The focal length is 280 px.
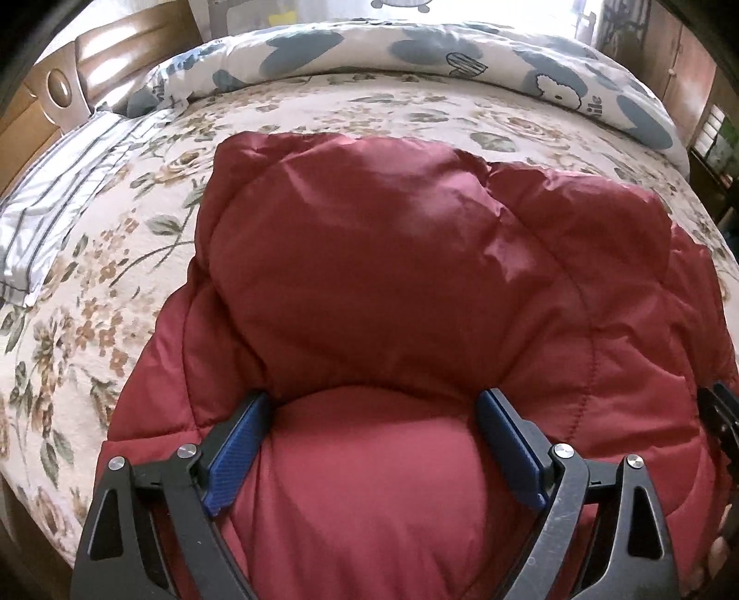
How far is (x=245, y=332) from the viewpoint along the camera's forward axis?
0.11 meters

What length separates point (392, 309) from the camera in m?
0.11

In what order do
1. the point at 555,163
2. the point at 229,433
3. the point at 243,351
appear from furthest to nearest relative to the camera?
1. the point at 555,163
2. the point at 243,351
3. the point at 229,433

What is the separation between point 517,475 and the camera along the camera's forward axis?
74 mm

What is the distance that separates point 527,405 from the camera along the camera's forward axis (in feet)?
0.37

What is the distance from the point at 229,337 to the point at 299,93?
2.301 feet

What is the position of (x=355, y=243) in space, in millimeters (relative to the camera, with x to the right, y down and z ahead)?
(-6, -24, 105)

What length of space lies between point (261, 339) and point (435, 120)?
50.3 centimetres

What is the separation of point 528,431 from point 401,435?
0.05 meters

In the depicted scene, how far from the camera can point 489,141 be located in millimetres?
402

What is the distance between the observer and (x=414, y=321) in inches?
4.36

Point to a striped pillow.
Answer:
(60, 203)

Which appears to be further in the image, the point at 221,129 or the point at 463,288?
the point at 221,129

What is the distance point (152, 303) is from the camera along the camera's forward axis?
0.24m

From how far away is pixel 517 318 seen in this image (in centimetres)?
11.5

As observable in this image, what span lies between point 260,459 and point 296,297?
6.4 cm

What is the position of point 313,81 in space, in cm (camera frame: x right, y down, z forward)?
(-15.7, -62.3, 60.1)

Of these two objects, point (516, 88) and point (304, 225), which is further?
point (516, 88)
